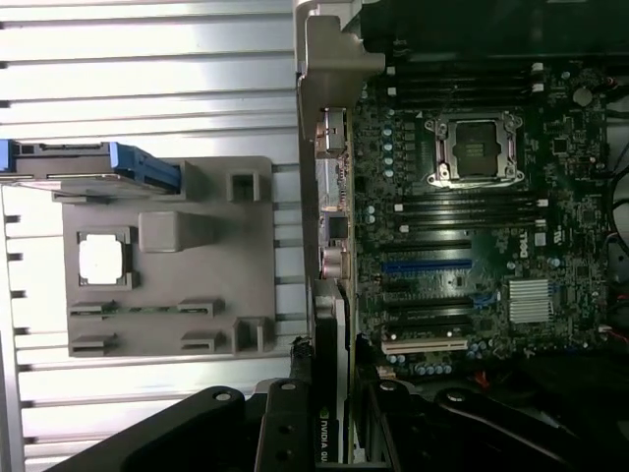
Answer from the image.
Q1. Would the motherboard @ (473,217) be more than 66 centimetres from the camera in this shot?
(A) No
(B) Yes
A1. A

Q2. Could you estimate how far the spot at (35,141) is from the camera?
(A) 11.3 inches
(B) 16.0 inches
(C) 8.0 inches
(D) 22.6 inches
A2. B

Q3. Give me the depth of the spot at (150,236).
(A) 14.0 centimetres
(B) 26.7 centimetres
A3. B

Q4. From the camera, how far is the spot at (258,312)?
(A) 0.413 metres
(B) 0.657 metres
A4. A

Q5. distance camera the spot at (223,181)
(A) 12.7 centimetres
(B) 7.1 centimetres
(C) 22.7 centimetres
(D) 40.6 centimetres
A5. D

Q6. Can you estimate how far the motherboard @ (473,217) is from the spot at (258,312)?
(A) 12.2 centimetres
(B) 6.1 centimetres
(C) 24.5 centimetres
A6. C

